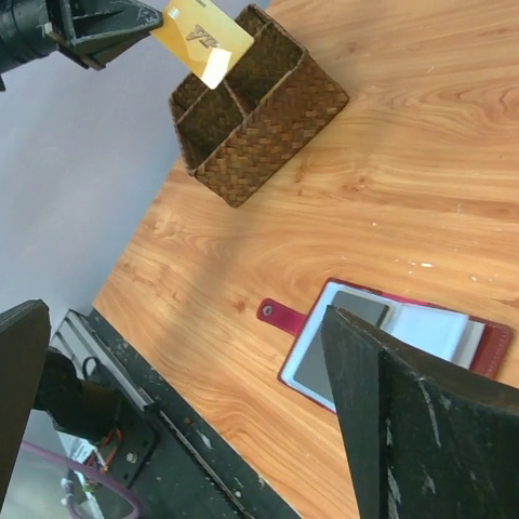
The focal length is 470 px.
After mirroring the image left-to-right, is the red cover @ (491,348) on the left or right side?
Left.
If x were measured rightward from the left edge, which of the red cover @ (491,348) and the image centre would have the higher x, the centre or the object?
The object.
